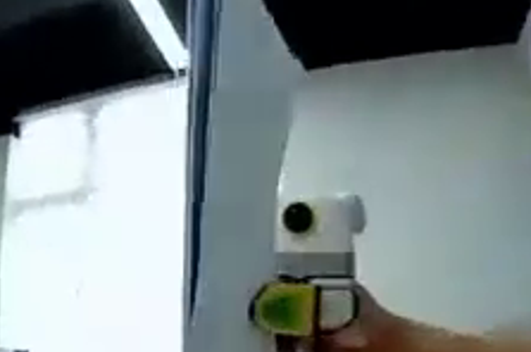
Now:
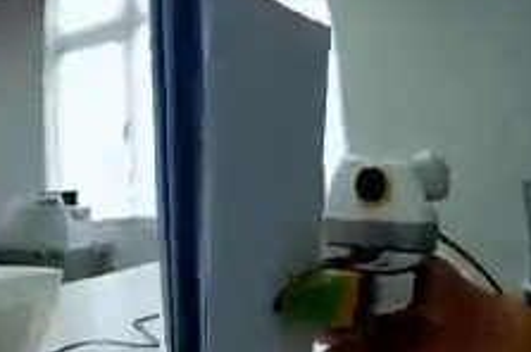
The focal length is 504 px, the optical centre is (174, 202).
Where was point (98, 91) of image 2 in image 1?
[54, 254]
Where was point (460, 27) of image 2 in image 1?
[408, 189]
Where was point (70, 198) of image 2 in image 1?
out of view
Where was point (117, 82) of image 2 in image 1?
[73, 246]
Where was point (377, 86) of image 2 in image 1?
hidden
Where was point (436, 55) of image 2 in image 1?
[384, 219]
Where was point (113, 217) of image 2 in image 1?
out of view
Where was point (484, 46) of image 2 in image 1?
[431, 205]
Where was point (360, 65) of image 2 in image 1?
hidden
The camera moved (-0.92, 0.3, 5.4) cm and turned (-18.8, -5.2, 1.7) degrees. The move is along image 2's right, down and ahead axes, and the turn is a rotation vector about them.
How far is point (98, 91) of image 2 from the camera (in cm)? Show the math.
In image 1: (54, 254)
Lens distortion: small
Corrected for the turn = (54, 254) rotated by (18.8, 5.2, -1.7) degrees = (99, 90)
Parallax in x = 99 - 98 = 1 px, too small to triangulate
Depth: about 296.2 cm
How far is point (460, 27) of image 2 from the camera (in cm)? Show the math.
In image 1: (408, 189)
Lens distortion: too large to triangulate
Depth: about 207.5 cm
